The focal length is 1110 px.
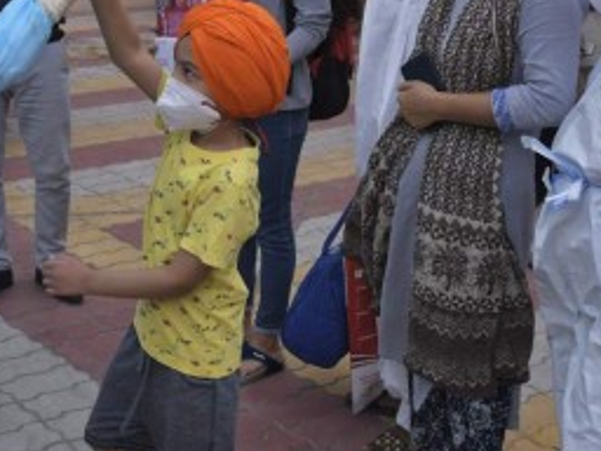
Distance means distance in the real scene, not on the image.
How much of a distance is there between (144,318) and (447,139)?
0.86 meters

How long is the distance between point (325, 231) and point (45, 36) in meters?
3.38

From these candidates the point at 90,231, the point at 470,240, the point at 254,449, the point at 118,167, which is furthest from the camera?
the point at 118,167

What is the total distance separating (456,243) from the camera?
2.68 metres

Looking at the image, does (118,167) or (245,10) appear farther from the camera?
(118,167)

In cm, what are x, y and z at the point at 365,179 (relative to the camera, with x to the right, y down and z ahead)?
(17, -12, 303)

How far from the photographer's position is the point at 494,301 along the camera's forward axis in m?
2.69

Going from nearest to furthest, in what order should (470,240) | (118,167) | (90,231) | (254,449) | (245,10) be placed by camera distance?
(245,10) < (470,240) < (254,449) < (90,231) < (118,167)

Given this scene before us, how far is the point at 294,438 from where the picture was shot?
3.53 meters

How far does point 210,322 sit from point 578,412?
30.9 inches

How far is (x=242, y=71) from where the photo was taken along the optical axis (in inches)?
86.3

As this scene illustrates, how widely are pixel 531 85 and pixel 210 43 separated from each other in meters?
0.80

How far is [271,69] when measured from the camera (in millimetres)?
2234

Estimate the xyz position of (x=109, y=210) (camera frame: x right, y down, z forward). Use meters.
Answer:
(-0.97, -0.08, 5.57)

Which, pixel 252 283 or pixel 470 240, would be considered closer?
pixel 470 240

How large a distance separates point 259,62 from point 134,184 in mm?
3860

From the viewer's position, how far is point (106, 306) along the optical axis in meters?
4.43

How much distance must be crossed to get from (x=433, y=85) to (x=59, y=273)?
1.09m

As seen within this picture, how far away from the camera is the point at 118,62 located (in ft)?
8.06

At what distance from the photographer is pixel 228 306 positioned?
2.35 meters

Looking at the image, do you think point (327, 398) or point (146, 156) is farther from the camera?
point (146, 156)

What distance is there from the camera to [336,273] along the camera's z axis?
11.1 feet

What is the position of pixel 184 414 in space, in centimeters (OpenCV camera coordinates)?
(-25, 40, 235)
